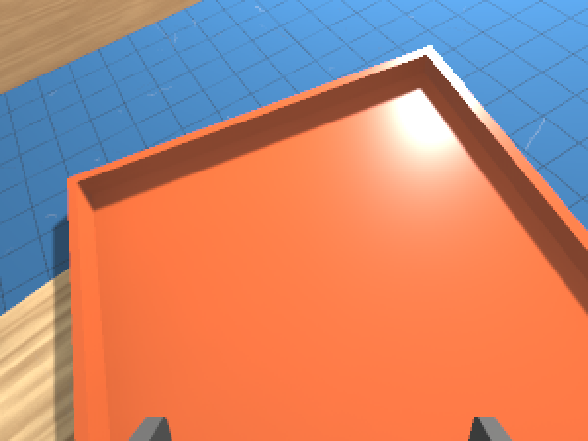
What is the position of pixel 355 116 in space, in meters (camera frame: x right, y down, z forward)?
(0.040, -0.063, 0.222)

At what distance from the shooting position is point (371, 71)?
22.2 cm

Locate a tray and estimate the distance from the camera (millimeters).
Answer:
(371,365), 146 millimeters

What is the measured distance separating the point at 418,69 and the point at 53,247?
246mm

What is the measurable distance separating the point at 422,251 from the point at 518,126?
10.2cm

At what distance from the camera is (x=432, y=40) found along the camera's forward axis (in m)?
0.250

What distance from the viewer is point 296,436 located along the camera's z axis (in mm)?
138

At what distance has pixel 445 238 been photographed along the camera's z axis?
16.9 centimetres

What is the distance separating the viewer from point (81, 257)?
0.194 m

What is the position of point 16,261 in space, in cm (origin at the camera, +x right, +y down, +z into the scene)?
(-15.9, 2.6, 22.2)

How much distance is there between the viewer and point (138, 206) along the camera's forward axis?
8.66 inches

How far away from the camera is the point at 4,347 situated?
0.193 metres

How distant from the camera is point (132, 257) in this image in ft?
0.662
